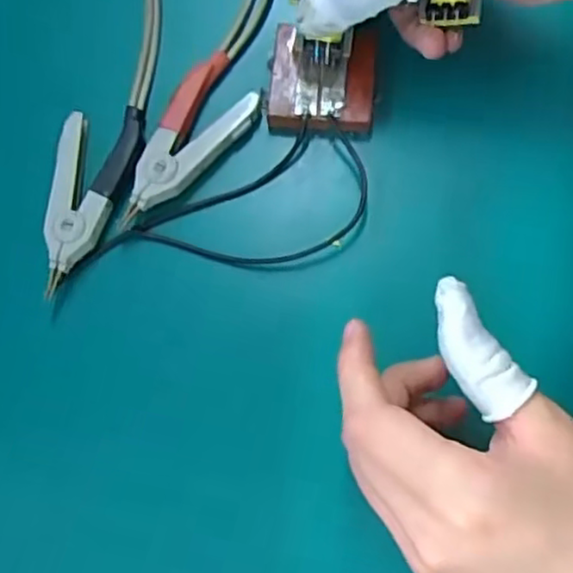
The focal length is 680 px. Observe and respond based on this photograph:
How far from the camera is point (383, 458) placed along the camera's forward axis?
0.224 metres

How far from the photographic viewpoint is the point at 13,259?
40.0 cm

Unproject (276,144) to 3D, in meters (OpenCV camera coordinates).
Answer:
(-0.005, -0.068, 0.329)

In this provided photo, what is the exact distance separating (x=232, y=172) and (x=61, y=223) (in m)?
0.081

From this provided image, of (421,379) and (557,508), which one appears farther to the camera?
(421,379)

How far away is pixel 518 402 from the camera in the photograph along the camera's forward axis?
0.767 ft

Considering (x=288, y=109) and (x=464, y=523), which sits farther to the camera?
(x=288, y=109)

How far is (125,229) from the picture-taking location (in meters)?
0.311

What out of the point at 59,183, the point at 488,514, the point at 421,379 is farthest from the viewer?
the point at 59,183

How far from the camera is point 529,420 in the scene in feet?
0.766

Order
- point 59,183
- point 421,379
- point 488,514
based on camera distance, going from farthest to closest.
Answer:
1. point 59,183
2. point 421,379
3. point 488,514

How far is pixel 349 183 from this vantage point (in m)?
0.326

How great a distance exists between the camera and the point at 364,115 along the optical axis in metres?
0.316

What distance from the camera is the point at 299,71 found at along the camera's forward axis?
12.64 inches

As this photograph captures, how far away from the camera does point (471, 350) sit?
235 millimetres

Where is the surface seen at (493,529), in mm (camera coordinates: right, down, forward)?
(67, 78, 213)

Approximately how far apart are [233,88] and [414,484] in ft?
0.675

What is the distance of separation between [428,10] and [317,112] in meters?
0.064

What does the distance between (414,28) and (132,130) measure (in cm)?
13.5

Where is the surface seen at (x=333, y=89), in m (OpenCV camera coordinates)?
(0.022, -0.092, 0.319)

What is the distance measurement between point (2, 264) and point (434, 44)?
27.0 centimetres

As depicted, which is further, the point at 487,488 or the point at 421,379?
the point at 421,379

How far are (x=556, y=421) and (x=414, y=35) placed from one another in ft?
0.569
